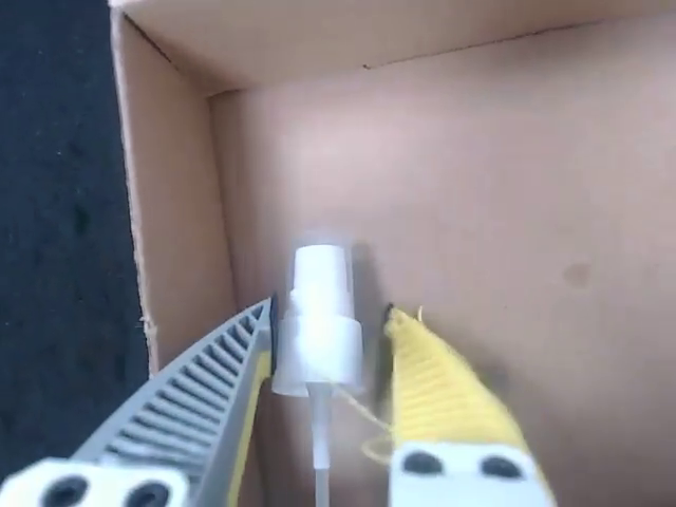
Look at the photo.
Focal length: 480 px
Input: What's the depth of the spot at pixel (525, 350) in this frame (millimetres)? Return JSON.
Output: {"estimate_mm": 138}
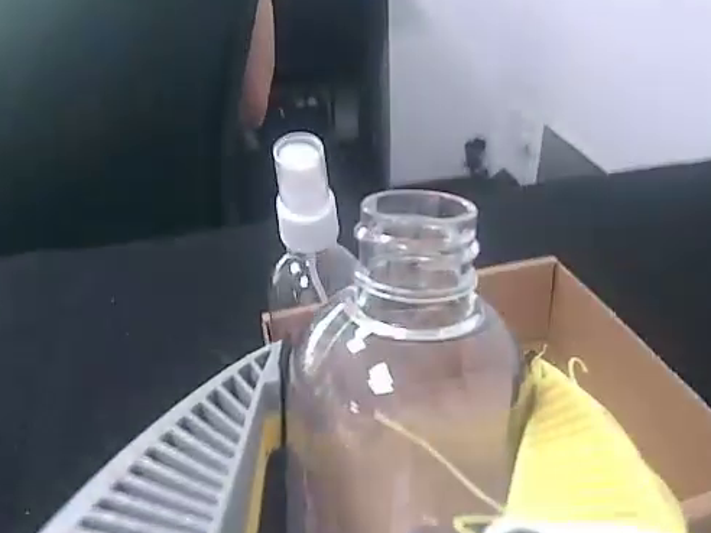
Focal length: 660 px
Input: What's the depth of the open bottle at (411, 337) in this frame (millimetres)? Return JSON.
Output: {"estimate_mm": 102}
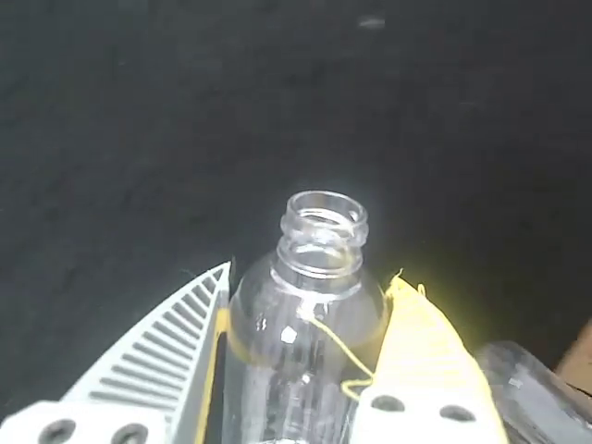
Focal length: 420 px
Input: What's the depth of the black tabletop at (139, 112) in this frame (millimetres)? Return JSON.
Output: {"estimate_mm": 217}
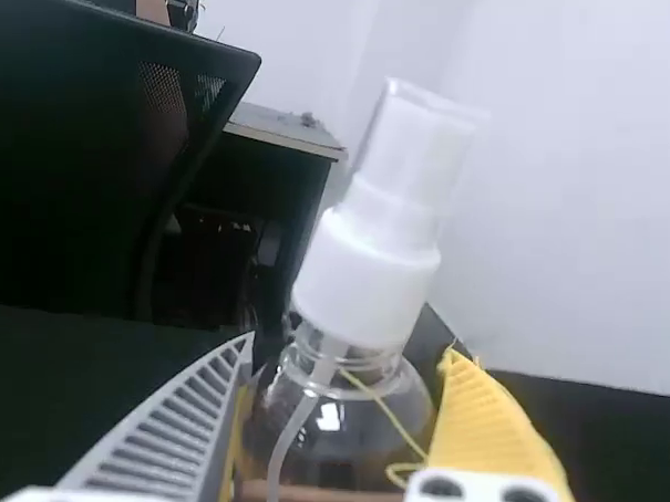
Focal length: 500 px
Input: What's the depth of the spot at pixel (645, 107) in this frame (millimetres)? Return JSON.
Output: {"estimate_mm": 695}
